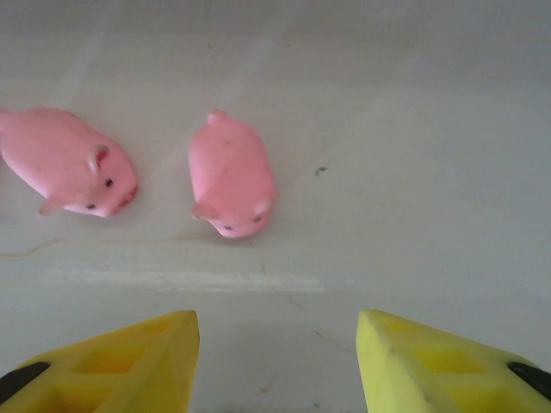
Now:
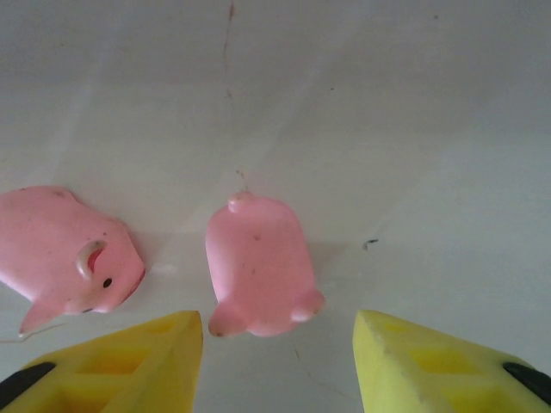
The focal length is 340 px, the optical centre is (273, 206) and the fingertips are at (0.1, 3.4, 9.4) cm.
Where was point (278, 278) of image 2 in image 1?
[245, 177]
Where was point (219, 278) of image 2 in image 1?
[198, 178]
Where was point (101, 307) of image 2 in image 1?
[102, 209]
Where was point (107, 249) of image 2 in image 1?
[110, 157]
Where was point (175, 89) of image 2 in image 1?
[168, 39]
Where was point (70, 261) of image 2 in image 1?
[81, 159]
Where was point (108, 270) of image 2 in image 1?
[110, 173]
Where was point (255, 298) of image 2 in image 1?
[226, 192]
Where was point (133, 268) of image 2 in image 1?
[129, 179]
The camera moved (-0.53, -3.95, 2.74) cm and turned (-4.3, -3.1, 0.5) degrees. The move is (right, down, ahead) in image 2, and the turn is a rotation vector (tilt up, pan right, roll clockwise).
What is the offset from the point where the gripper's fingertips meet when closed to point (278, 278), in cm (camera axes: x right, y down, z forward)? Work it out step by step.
In image 1: (245, 177)
Lens distortion: small
With the camera's turn undone = (245, 177) rotated by (4.3, 3.1, -0.5) degrees = (263, 151)
Shift in y = 151 - 278 = -127 px
Pixels from centre = 151 - 206 = -55 px
Depth = (focal length * move down - pixels from centre * move ahead) / shift = (340 * (-3.95) - (-55) * 2.74) / (-127) = (-1343 - (-150.7)) / (-127) = -1192.3 / (-127) = 9.4 cm
Right of the camera = (x - centre x) * depth / focal length = (278 - 273) * 9.4 / 340 = 0.1 cm
Down from the camera = (y - centre y) * depth / focal length = (278 - 206) * 9.4 / 340 = 2.0 cm
From the fingertips = (right, down, depth) - fingertips = (0.1, 2.0, 9.4) - (0.1, 3.4, 9.4) = (0.0, -1.4, 0.0) cm
Between the fingers? maybe
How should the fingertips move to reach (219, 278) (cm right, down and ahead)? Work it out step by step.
In image 1: (198, 178)
Lens distortion: small
With the camera's turn undone = (198, 178) rotated by (4.3, 3.1, -0.5) degrees = (216, 153)
Shift in y = 153 - 278 = -125 px
Pixels from centre = 153 - 206 = -53 px
Depth = (focal length * move down - pixels from centre * move ahead) / shift = (340 * (-3.95) - (-53) * 2.74) / (-125) = (-1343 - (-145.22)) / (-125) = -1197.78 / (-125) = 9.6 cm
Right of the camera = (x - centre x) * depth / focal length = (219 - 273) * 9.6 / 340 = -1.5 cm
Down from the camera = (y - centre y) * depth / focal length = (278 - 206) * 9.6 / 340 = 2.0 cm
From the fingertips = (right, down, depth) - fingertips = (-1.5, 2.0, 9.6) - (0.1, 3.4, 9.4) = (-1.6, -1.4, 0.2) cm
Between the fingers? maybe
